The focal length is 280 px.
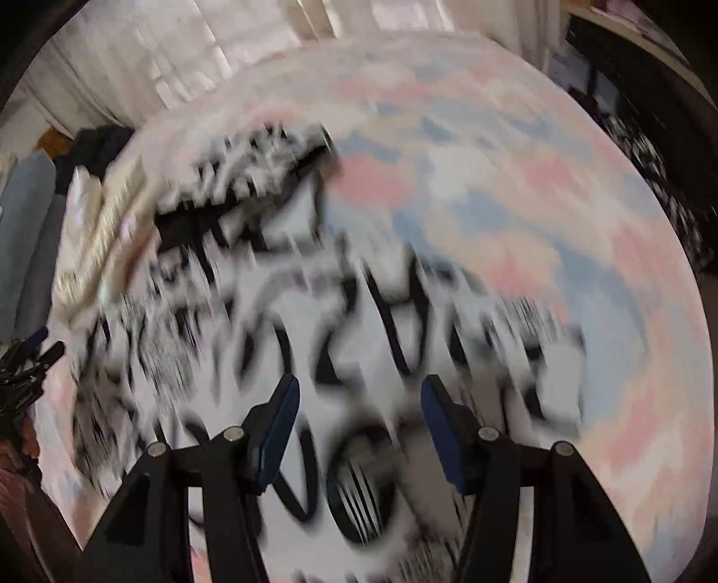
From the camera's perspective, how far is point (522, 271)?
0.696 feet

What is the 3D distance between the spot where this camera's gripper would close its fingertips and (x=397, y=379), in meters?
0.08

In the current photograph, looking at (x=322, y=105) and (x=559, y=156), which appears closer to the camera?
(x=559, y=156)

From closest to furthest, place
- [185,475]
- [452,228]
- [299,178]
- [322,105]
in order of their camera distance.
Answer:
[185,475] → [452,228] → [299,178] → [322,105]

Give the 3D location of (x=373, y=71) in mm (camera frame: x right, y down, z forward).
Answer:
(26, -476, 403)

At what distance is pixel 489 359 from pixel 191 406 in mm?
279

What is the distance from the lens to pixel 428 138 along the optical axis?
0.29 meters

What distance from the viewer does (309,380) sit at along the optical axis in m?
0.22

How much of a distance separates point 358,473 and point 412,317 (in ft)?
0.43

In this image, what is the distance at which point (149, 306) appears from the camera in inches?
11.59

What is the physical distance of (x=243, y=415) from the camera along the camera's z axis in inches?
8.51

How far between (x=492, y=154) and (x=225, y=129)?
495mm

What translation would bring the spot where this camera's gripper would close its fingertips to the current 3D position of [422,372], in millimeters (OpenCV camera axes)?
(46, 12, 72)

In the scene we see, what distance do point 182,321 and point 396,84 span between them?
1.642ft

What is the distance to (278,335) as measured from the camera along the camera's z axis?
23.8cm

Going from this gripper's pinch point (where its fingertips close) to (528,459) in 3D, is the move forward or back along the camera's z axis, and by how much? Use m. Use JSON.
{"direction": "back", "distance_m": 0.065}

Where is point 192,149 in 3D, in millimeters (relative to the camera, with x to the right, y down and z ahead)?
(-355, -335, 431)

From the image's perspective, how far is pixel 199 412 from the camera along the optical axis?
0.22 meters

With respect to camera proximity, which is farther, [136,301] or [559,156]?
[136,301]

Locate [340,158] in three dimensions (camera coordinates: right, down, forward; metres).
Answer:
(-0.026, -0.187, 0.310)

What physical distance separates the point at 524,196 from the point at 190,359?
39.6 cm

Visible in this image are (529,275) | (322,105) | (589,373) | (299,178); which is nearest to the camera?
(589,373)

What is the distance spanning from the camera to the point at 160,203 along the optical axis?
0.35 meters

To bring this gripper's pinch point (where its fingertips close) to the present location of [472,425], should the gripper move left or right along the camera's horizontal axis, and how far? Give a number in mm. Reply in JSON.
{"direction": "right", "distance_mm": 36}

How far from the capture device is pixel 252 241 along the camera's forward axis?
286 millimetres

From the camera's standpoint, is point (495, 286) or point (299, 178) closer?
point (495, 286)

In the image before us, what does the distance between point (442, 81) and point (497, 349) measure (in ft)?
1.51
